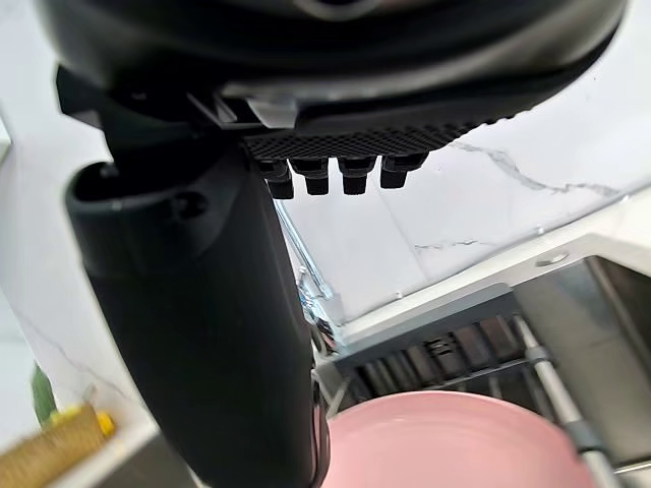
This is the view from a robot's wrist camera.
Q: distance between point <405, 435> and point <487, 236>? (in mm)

309

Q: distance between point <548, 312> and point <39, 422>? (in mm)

1273

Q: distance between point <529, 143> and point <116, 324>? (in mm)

485

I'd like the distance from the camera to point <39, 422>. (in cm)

85.8

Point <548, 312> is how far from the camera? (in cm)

27.9

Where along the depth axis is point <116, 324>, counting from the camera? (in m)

0.051

